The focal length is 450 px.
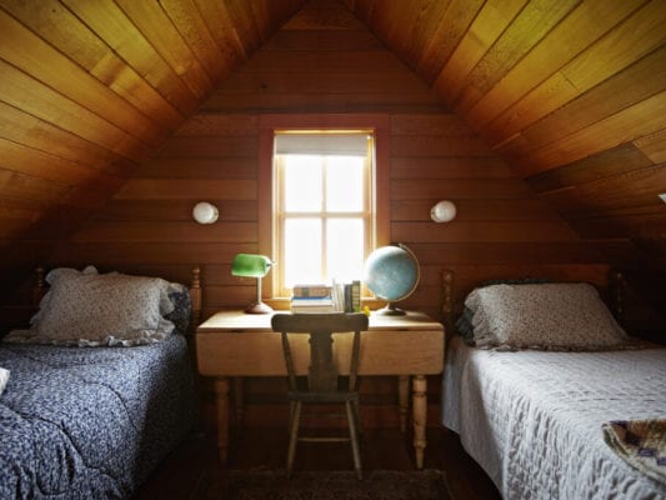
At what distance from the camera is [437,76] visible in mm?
2533

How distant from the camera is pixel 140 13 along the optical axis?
66.9 inches

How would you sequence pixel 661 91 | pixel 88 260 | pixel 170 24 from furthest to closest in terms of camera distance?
pixel 88 260 → pixel 170 24 → pixel 661 91

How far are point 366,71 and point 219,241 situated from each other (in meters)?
1.36

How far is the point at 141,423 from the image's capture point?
1833 mm

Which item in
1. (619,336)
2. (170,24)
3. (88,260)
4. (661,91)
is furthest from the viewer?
(88,260)

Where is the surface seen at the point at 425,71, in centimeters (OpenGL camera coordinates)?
(54, 103, -260)

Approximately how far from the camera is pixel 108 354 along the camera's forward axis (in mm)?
2001

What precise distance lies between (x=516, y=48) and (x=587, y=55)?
316mm

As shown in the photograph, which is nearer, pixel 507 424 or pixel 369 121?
pixel 507 424

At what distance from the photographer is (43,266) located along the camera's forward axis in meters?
2.65

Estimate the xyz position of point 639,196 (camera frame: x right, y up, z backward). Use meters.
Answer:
(1.40, 0.24, -2.08)

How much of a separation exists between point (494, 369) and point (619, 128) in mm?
1103

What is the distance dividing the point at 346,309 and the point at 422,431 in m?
0.72

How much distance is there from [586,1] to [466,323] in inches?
61.3

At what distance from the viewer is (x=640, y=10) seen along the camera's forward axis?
1.32 meters

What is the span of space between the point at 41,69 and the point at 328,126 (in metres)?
1.52

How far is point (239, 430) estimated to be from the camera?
2.54 m

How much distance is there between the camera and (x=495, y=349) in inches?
86.1

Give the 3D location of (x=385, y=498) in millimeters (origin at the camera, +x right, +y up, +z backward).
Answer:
(229, -1087, -1959)

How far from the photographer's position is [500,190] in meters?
2.71

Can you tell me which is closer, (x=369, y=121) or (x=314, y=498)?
(x=314, y=498)

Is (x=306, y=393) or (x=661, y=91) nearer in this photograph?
(x=661, y=91)
